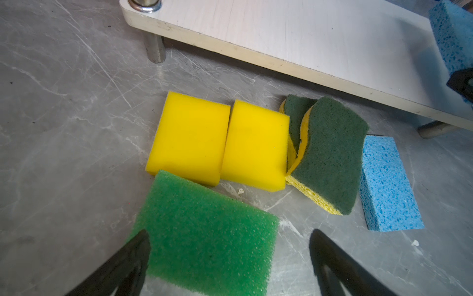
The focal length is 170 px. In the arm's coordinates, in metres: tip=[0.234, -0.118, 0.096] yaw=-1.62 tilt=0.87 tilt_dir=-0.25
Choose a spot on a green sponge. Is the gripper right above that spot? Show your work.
Green sponge: at (212, 236)
Going straight down, the gripper lands at: (216, 233)
Offset right in the picture ≈ -0.003 m
Offset up in the picture ≈ -0.002 m
Picture right, in the arm's axes = (cos(yaw), sin(yaw)) = (cos(-1.62), sin(-1.62)) = (-0.049, -0.999)
Picture up, in the arm's axes = (-sin(yaw), cos(yaw)) = (0.999, -0.049)
Move = offset right × picture right + offset up × picture up = -0.003 × (-0.049, -0.999) + (-0.002) × (0.999, -0.049) = (-0.002, 0.003) m
Target = tip + move = (0.234, -0.118) + (-0.002, 0.003) = (0.232, -0.115) m
Length of the move = √((-0.002)² + 0.003²) = 0.004 m
Lined up (within 0.02 m)? 0.004 < 0.02, so yes
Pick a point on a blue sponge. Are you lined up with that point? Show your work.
Blue sponge: at (386, 194)
Going straight down, the gripper lands at: (216, 233)
Offset right in the picture ≈ 0.233 m
Offset up in the picture ≈ 0.035 m
Picture right, in the arm's axes = (cos(yaw), sin(yaw)) = (cos(-1.62), sin(-1.62)) = (-0.049, -0.999)
Picture up, in the arm's axes = (-sin(yaw), cos(yaw)) = (0.999, -0.049)
Move = offset right × picture right + offset up × picture up = 0.233 × (-0.049, -0.999) + 0.035 × (0.999, -0.049) = (0.024, -0.234) m
Target = tip + move = (0.234, -0.118) + (0.024, -0.234) = (0.258, -0.352) m
Length of the move = √(0.024² + (-0.234)²) = 0.235 m
Lined up (within 0.02 m)? 0.235 ≥ 0.02, so no
